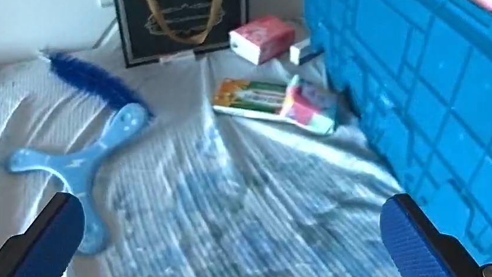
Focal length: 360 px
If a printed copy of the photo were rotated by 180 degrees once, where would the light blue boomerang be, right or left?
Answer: right
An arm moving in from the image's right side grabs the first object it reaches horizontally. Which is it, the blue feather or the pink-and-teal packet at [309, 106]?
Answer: the pink-and-teal packet
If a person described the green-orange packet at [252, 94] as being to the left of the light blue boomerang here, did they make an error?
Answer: yes
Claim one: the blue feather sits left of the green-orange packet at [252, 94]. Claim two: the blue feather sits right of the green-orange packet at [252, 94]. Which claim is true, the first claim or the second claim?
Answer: the first claim
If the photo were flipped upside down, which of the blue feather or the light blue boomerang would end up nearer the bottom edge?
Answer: the blue feather
